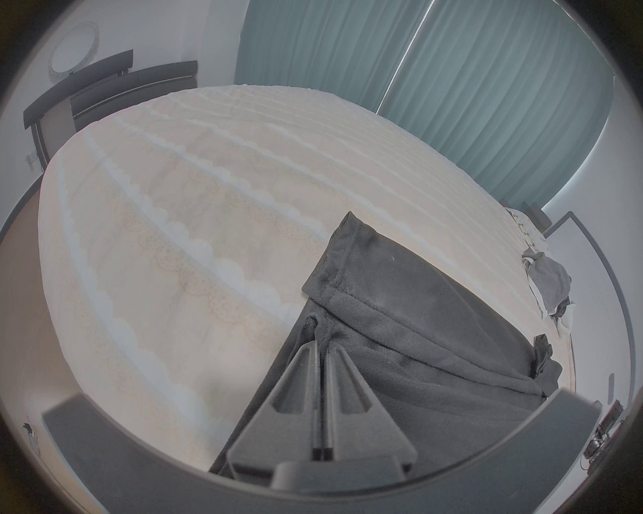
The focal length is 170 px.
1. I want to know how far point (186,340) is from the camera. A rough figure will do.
Point (186,340) has a depth from the camera of 8 cm.
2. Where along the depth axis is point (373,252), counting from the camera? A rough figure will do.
Point (373,252) appears at a camera distance of 14 cm.
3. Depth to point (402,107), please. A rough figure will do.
The estimated depth of point (402,107) from the camera is 102 cm.
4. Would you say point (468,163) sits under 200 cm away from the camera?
yes
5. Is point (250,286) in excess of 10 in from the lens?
no
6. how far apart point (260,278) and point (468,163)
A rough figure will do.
The vector from point (260,278) to point (468,163) has a length of 175 cm.
